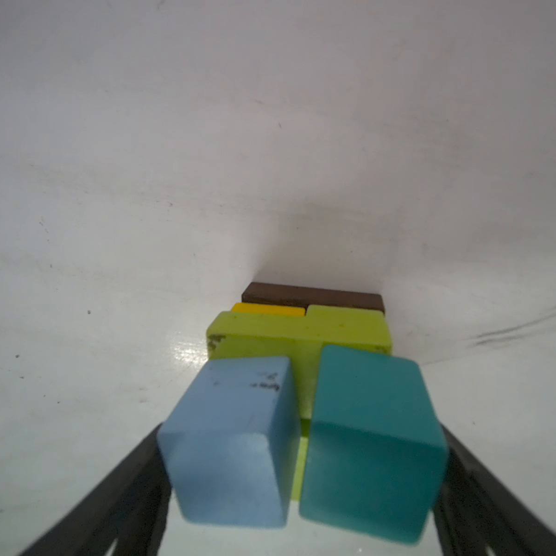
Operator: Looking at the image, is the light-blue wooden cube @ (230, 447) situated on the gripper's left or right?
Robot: left
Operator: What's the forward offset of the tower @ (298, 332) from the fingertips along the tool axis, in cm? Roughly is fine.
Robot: 2 cm
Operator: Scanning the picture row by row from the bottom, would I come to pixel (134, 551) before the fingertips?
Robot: yes
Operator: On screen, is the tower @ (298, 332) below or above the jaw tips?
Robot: above
